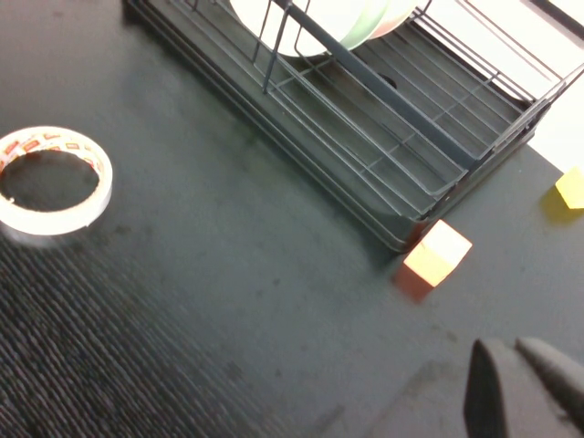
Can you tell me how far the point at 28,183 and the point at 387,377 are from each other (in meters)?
0.318

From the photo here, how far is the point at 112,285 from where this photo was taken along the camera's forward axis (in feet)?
1.342

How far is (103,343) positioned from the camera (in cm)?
38.3

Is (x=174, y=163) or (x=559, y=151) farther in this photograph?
(x=559, y=151)

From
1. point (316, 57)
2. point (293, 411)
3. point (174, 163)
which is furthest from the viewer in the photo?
point (316, 57)

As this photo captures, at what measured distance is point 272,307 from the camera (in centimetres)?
43.7

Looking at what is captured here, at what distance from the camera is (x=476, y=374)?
0.112m

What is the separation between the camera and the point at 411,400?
1.407 feet

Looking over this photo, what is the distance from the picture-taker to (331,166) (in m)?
0.523

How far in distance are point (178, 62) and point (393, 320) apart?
0.329 m

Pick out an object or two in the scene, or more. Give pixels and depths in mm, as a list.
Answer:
- tape roll [54,182]: 443 mm

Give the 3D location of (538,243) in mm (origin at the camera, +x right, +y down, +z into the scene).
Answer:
(253, 12, 569)

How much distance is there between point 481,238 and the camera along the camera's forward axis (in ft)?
1.799

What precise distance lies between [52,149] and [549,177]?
0.520 meters

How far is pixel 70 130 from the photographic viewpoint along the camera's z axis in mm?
477

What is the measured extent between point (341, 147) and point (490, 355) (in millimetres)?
450

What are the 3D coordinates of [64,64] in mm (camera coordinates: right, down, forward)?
(-208, -154, 515)

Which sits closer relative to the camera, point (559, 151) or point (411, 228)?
point (411, 228)
